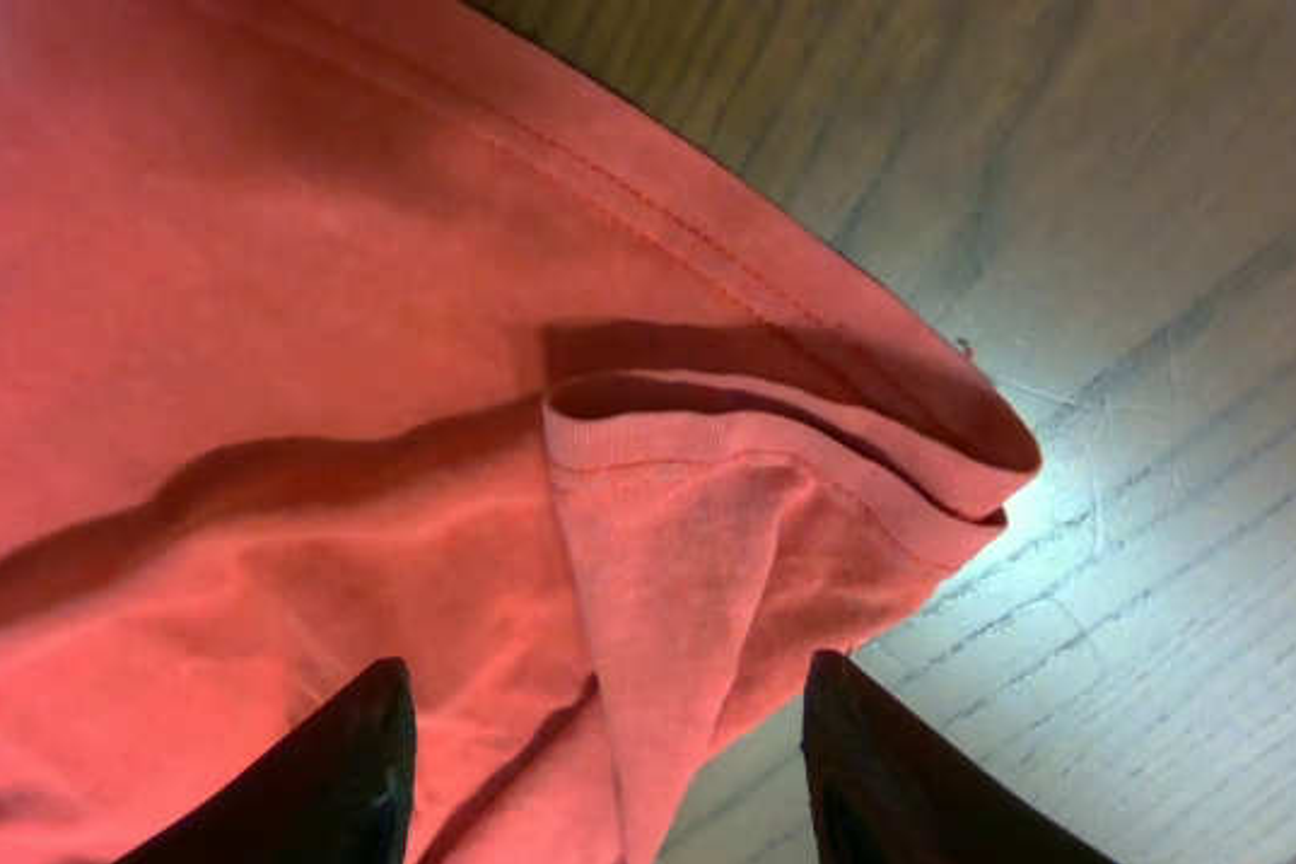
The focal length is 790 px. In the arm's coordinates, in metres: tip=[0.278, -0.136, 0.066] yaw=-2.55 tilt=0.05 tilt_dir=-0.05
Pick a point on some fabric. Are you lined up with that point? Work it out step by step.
Fabric: pixel (355, 370)
Where the gripper would land: (620, 463)
Offset right in the picture ≈ -0.056 m
Offset up in the picture ≈ 0.017 m
Picture right, in the arm's axes = (cos(yaw), sin(yaw)) = (cos(-2.55), sin(-2.55)) = (-0.830, -0.558)
Picture up, in the arm's axes = (-sin(yaw), cos(yaw)) = (0.558, -0.830)
Move = offset right · picture right + offset up · picture up = -0.056 · (-0.830, -0.558) + 0.017 · (0.558, -0.830) = (0.056, 0.017) m
Target = tip + move = (0.278, -0.136) + (0.056, 0.017) = (0.334, -0.119) m
Length of the move = √(0.056² + 0.017²) = 0.059 m
Lined up (within 0.02 m)? 0.059 ≥ 0.02, so no
